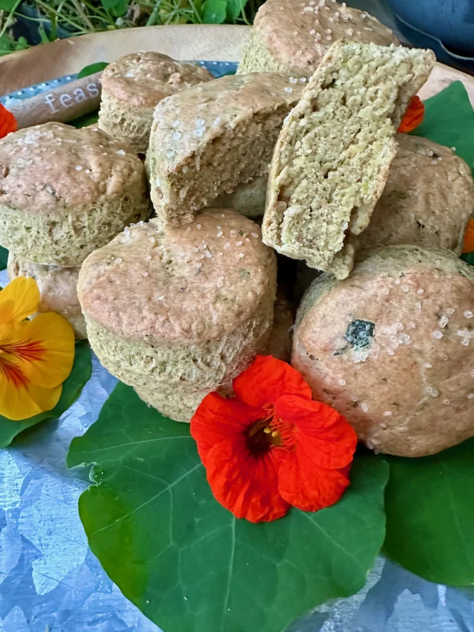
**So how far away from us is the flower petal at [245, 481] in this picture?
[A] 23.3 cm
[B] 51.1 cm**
A

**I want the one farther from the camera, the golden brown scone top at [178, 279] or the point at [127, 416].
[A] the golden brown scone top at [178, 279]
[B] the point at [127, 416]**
B

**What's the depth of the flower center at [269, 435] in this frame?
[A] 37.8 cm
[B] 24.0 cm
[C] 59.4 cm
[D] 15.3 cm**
B

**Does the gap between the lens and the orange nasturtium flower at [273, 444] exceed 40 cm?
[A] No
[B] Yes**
A

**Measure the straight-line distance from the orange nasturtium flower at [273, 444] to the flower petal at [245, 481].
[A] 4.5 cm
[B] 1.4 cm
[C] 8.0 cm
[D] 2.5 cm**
B

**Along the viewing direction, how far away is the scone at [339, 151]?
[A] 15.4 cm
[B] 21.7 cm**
B

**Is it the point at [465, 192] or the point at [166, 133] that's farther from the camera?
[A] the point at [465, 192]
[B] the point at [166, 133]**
A

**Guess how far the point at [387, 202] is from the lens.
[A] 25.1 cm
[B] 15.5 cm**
A

